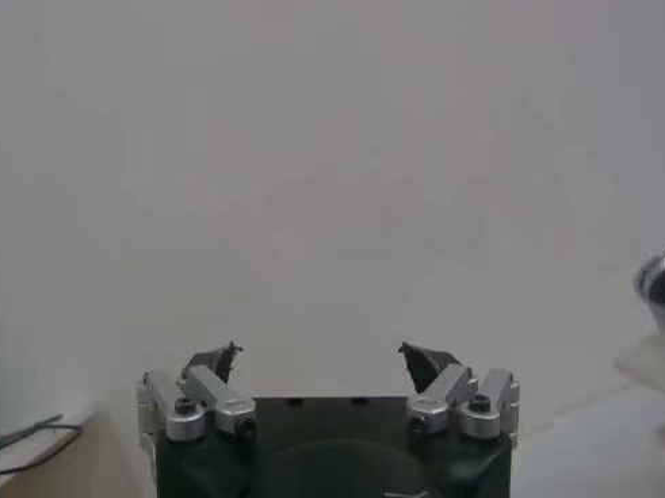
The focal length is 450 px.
Distance from camera to pixel (x=542, y=263): does it exceed 82 centimetres? True or false?
false
I'd like the distance from the camera to pixel (x=258, y=182). (Unit: cm)
Depth: 59.3 centimetres.
Estimate the real-world distance between pixel (x=35, y=171) and pixel (x=354, y=100). (Unit: cm)
Just about 43.6 centimetres.
Can you tell if pixel (x=500, y=272) is more than 100 centimetres away from the camera? True or false?
false
For my depth test, please say which of pixel (x=638, y=372) and pixel (x=354, y=100) is the farther object.
Pixel (x=354, y=100) is further away.
Is the gap between the camera and pixel (x=35, y=171) smaller than 30 centimetres? True or false?
false
How much distance separates the camera from pixel (x=52, y=336) in cm?
Estimated at 59.0 centimetres.
